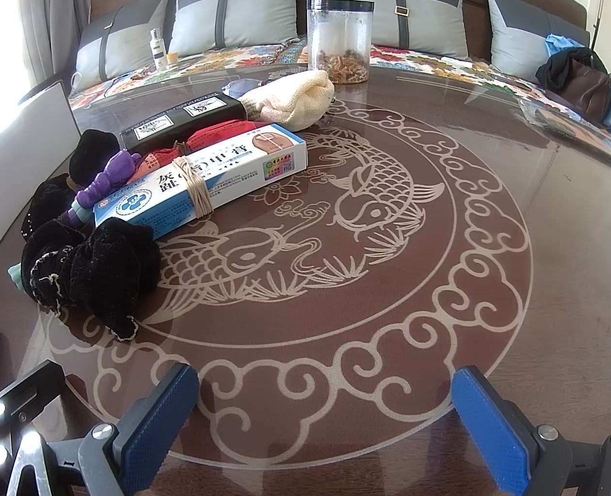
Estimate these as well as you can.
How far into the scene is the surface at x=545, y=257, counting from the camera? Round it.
15cm
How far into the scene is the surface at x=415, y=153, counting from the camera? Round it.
22cm
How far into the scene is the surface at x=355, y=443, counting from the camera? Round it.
9cm
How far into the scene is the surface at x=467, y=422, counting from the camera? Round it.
8cm
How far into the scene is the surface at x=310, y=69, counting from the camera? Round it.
37cm
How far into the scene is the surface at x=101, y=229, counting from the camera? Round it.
12cm
